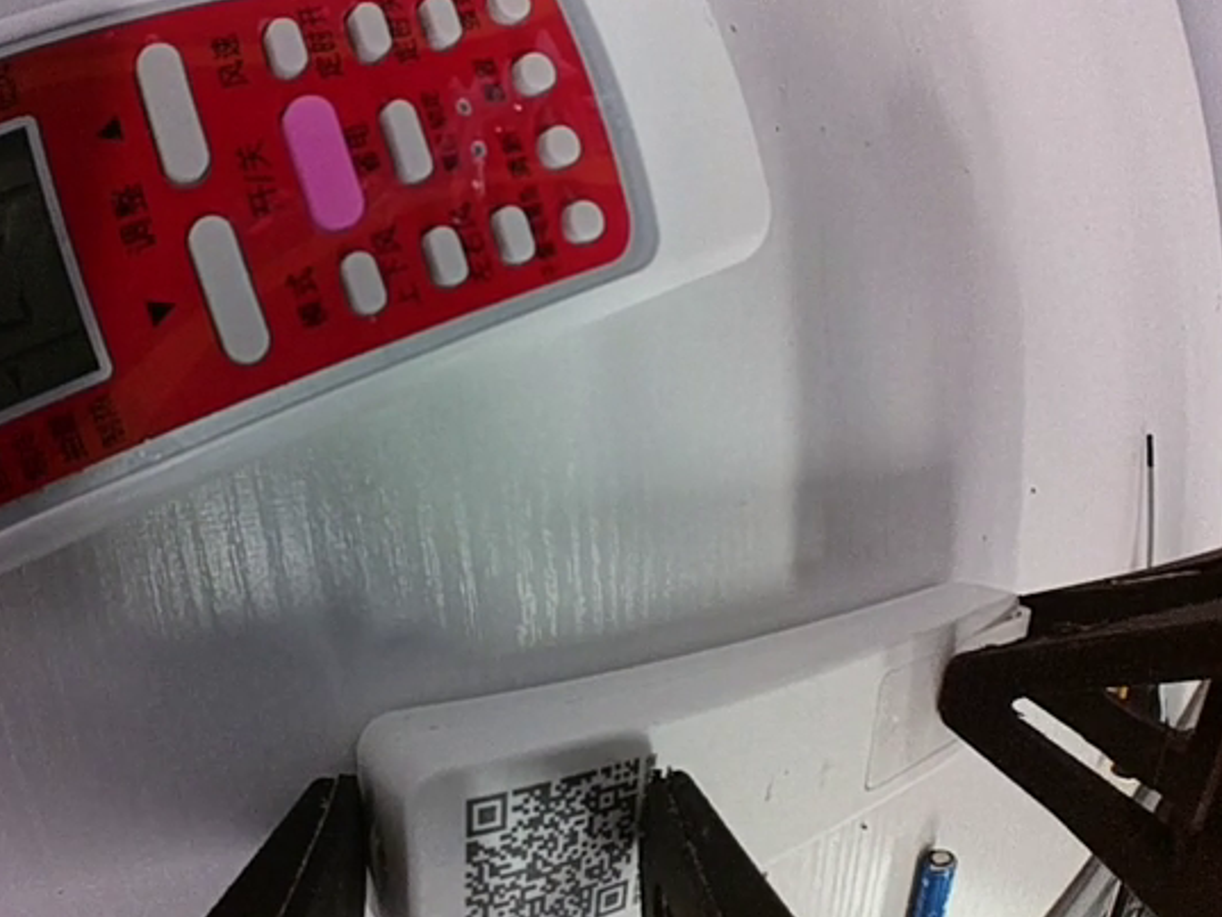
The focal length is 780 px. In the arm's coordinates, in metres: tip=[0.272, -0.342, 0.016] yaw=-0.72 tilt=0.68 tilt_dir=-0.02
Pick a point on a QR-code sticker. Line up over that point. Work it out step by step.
QR-code sticker: at (549, 845)
Where the gripper would land: (498, 817)
Offset right in the image ≈ 0.003 m
Offset up in the image ≈ 0.000 m
Image right, in the arm's axes = (cos(yaw), sin(yaw)) = (cos(-0.72), sin(-0.72)) = (0.752, -0.659)
Image up, in the arm's axes = (-sin(yaw), cos(yaw)) = (0.659, 0.752)
Move = offset right × image right + offset up × image up = 0.003 × (0.752, -0.659) + 0.000 × (0.659, 0.752) = (0.002, -0.002) m
Goal = tip + move = (0.272, -0.342) + (0.002, -0.002) = (0.274, -0.344) m
Length of the move = √(0.002² + (-0.002)²) = 0.003 m
Lined up to begin with (within 0.02 m)? 0.003 < 0.02, so yes
